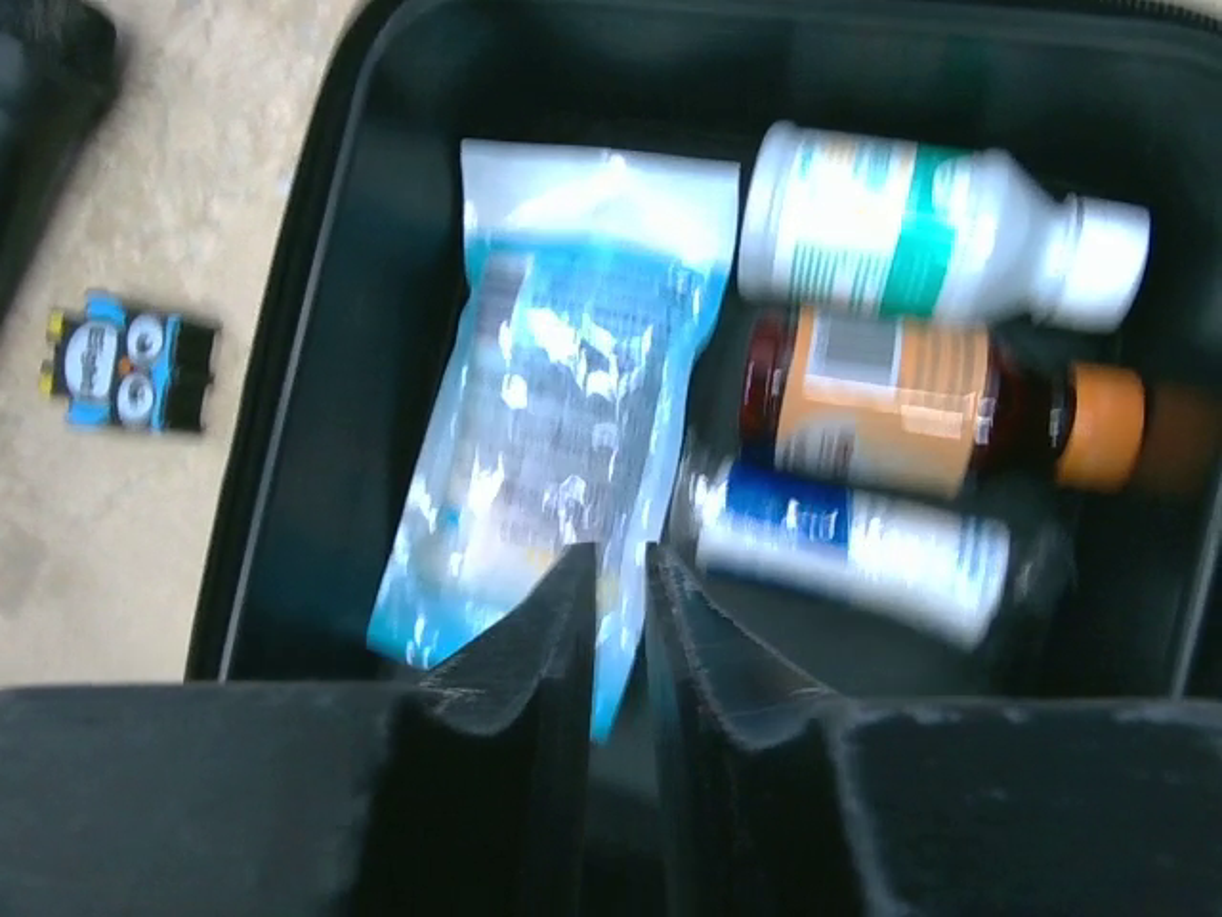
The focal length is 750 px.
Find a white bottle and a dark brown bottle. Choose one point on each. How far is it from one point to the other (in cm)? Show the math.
White bottle: at (860, 224), depth: about 19.5 cm
Dark brown bottle: at (913, 405), depth: about 18.9 cm
Gap in the image plane: about 4.9 cm
Depth gap = 19.5 - 18.9 = 0.6 cm
Total distance = sqrt(gap in the image plane^2 + depth gap^2) = sqrt(4.9^2 + 0.6^2) = 4.9 cm
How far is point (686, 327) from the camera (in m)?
0.231
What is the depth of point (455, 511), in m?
0.249
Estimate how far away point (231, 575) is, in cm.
19.8
